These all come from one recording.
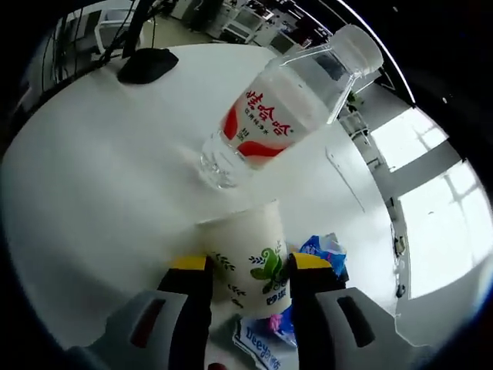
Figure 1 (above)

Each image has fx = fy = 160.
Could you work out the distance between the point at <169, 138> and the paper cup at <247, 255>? 13.6 cm
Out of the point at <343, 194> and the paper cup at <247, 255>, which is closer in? the paper cup at <247, 255>
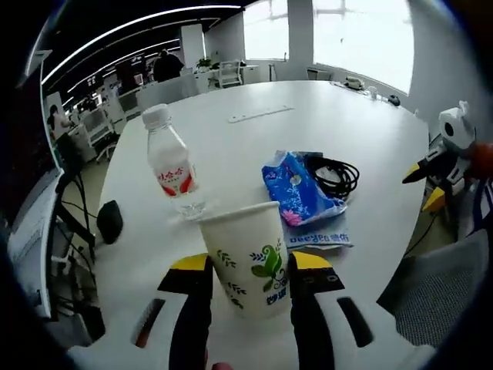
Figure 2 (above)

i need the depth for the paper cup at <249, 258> 8.6 cm
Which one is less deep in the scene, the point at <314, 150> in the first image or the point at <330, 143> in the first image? the point at <314, 150> in the first image
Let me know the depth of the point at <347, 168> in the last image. 28.9 cm
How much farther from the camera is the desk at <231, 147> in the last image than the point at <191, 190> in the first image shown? 24.6 cm
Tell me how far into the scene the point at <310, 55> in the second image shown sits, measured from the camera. 214.8 cm
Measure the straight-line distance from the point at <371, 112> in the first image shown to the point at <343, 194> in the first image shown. 531.9 cm
